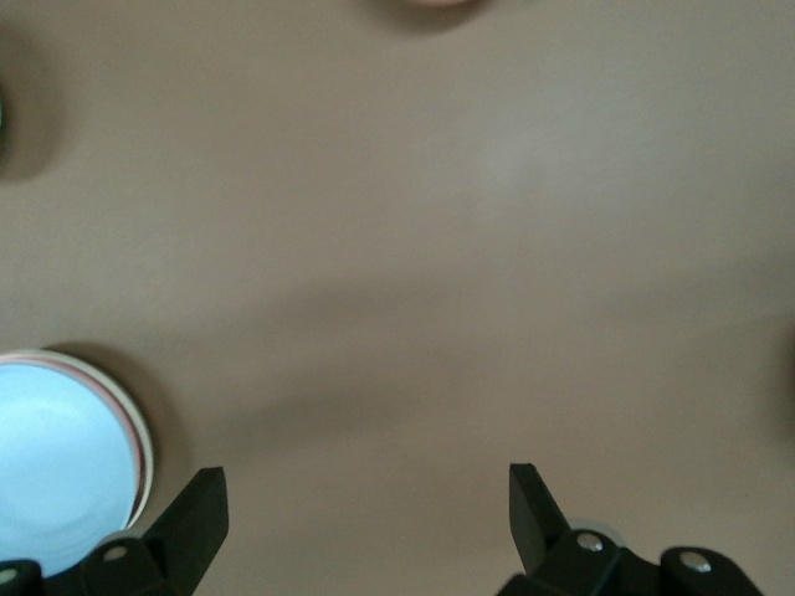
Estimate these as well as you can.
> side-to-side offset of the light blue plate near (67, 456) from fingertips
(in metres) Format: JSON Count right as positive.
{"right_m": -0.29}
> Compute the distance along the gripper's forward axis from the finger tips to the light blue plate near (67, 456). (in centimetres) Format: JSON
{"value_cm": 26}
